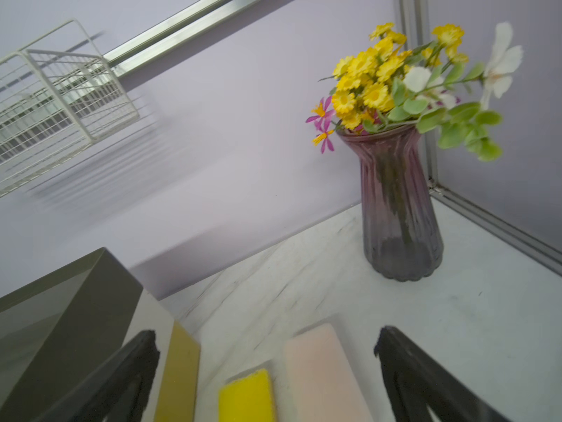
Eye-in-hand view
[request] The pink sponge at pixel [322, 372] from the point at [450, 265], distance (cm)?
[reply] 22.0 centimetres
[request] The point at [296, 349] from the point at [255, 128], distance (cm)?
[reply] 32.7 centimetres
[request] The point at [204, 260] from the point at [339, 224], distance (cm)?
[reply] 30.1 centimetres
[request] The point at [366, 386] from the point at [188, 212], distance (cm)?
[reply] 38.3 centimetres
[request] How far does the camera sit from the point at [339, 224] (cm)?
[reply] 48.5 centimetres
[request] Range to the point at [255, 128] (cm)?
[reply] 41.9 centimetres
